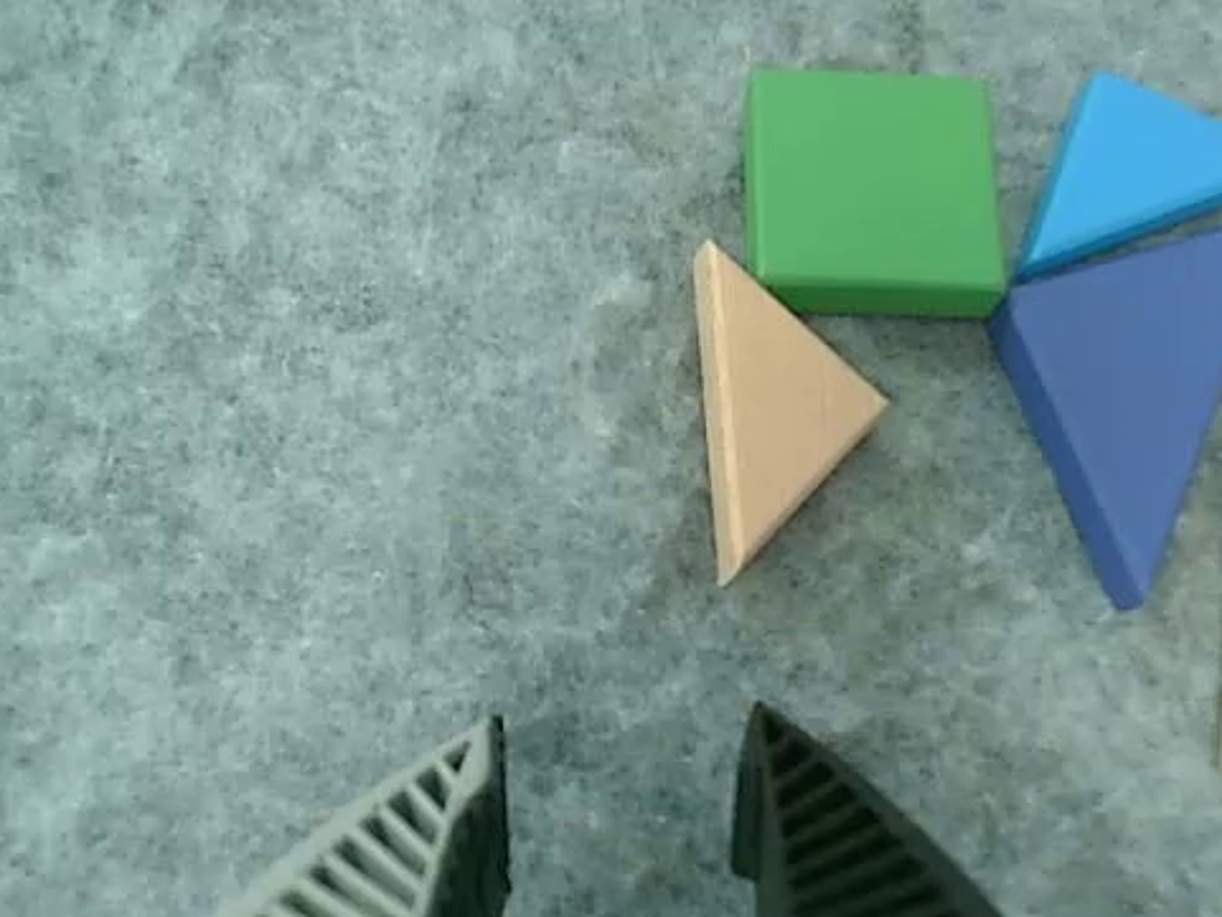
**Question:** which direction does the tan triangle @ (x=791, y=407) need to be dragged to reach the dark blue triangle @ (x=1111, y=349), right or left?
**Answer:** Right

**Question:** Is the green square too wide to fit in a gripper that opens to 60 millimetres? (yes/no)
**Answer:** No

**Question:** To reach the dark blue triangle @ (x=1111, y=349) in this image, which way should the green square go vertically?
**Answer:** Down

**Question:** The green square doesn't move. Which way, right or left, does the dark blue triangle @ (x=1111, y=349) need to travel in the image to reach it?
**Answer:** Left

